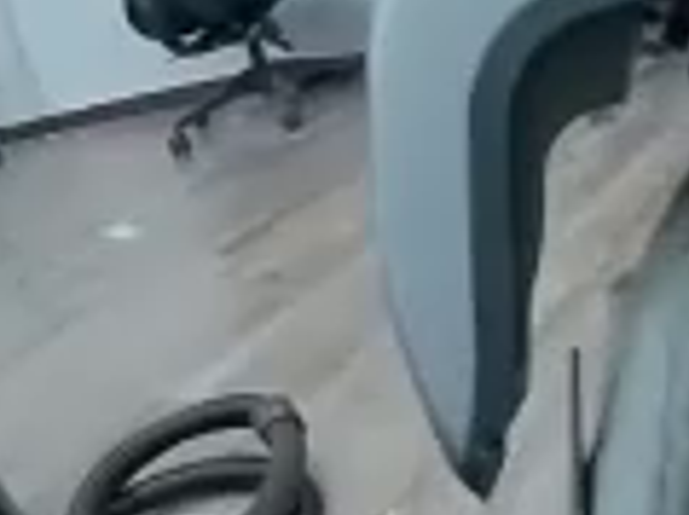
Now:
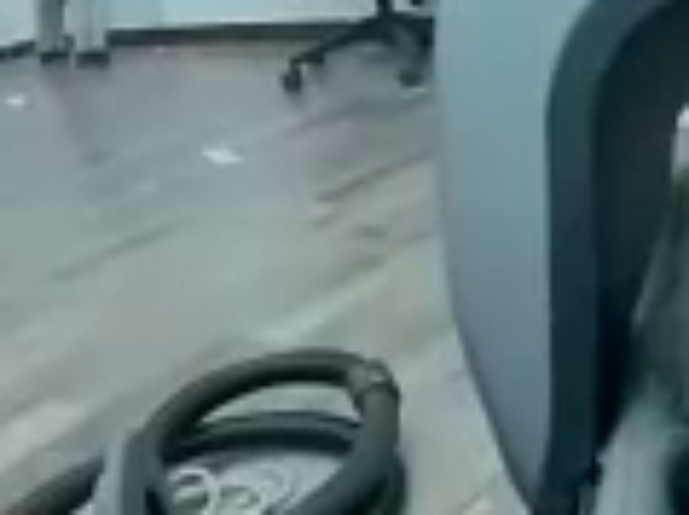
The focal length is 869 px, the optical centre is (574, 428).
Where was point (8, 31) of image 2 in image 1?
out of view
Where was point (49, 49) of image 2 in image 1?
out of view
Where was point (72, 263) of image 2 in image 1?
out of view
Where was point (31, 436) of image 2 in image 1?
out of view
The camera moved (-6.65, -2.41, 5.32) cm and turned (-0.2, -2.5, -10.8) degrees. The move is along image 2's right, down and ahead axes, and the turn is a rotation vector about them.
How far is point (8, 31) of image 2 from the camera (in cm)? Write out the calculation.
In image 1: out of view, so can't triangulate
Estimated depth ≈ 408.5 cm
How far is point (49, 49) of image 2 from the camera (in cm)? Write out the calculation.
In image 1: out of view, so can't triangulate
Estimated depth ≈ 367.1 cm
